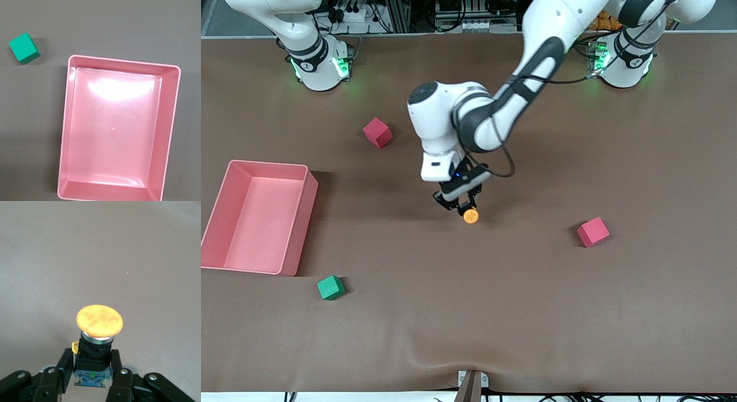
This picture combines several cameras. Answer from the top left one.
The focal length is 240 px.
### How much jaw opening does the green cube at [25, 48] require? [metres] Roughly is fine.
0.05

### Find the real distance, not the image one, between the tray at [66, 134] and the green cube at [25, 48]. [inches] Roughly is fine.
9

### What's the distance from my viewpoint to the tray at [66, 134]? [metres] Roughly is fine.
0.58

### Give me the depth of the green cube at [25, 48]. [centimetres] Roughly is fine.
56

